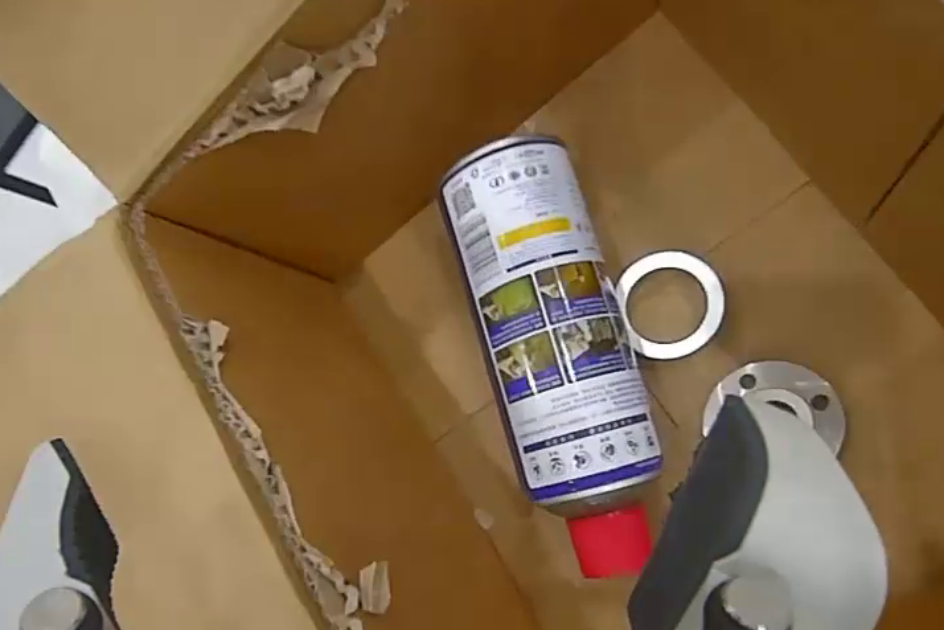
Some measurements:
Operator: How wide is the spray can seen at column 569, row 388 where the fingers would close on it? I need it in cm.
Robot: 6.0
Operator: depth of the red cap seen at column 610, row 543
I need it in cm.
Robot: 27.7
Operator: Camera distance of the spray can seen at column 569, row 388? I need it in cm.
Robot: 26.7
